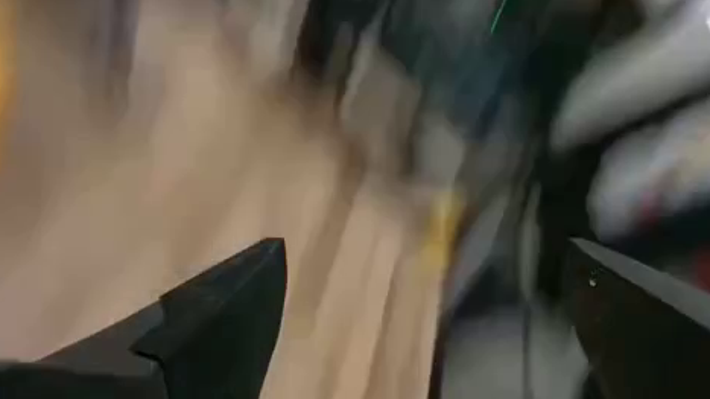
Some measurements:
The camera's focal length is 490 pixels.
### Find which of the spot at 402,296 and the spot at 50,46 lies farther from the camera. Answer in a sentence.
Comparing the spot at 50,46 and the spot at 402,296, the more distant object is the spot at 402,296.

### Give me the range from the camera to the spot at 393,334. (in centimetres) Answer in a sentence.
By my estimate, the spot at 393,334 is 63.9 centimeters from the camera.

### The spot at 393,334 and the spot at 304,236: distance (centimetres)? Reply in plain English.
Straight-line distance, the spot at 393,334 to the spot at 304,236: 17.0 centimeters.

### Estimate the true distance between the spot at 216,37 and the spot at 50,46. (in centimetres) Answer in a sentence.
A straight line from the spot at 216,37 to the spot at 50,46 would be 23.9 centimeters long.

